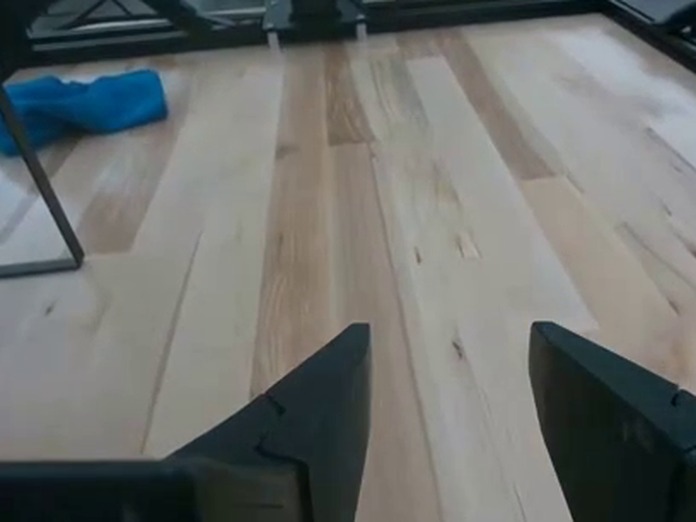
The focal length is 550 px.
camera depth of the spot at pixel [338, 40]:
26.5 in
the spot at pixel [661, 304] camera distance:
11.0 in
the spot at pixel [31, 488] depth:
1.5 in
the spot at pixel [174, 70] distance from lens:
25.2 in
